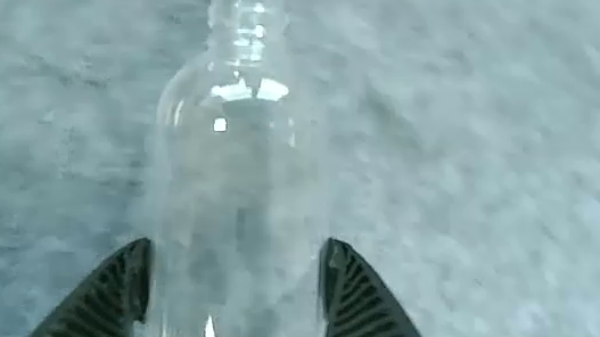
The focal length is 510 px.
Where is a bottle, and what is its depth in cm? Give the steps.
Position in the image: (233, 336)
Edges: (154, 205), (322, 214)
Span in the image = √((322 - 154)² + (214 - 205)²) = 168 px
Actual span ≈ 4.5 cm
Depth = focal length · actual span / span in the image = 510 · 4.5 / 168 = 13.7 cm
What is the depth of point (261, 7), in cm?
14.9
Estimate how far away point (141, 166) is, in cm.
13.9
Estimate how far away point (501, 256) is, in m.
0.150
